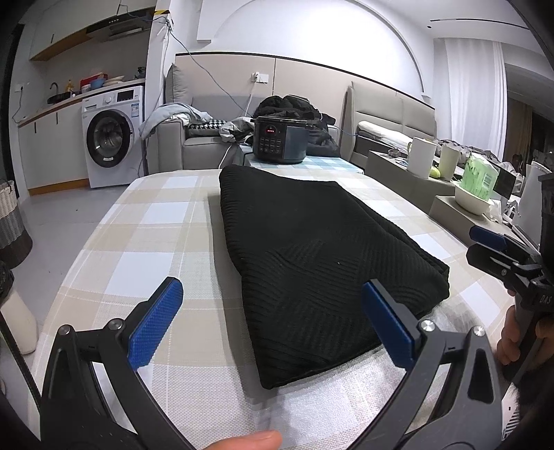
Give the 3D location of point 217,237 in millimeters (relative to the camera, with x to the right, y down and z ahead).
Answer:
(-81, 28, 311)

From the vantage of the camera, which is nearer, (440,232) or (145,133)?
(440,232)

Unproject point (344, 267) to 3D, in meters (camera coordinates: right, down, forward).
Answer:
(0.091, 0.059, 0.249)

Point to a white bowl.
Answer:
(473, 200)

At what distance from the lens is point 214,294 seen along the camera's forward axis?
0.22 meters

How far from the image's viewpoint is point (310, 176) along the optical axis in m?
0.61

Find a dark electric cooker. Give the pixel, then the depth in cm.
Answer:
(279,138), 96.9 cm

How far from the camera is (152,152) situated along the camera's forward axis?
1518mm

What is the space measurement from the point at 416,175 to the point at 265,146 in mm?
698

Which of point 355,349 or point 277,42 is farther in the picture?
point 277,42

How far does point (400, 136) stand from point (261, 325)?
271.8cm

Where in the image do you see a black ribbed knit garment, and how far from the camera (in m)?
(312,249), 0.277 m

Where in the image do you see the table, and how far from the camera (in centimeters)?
(149,242), 28.4 centimeters

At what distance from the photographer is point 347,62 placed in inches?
84.54

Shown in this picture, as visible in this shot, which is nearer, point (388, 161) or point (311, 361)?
point (311, 361)

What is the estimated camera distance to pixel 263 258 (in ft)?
0.81

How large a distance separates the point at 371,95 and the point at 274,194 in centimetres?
293.3

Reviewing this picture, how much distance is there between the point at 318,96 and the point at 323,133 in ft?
4.37

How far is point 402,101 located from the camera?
2.48 metres

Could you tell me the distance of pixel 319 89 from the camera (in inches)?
89.19

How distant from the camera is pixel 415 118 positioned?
2.62 meters
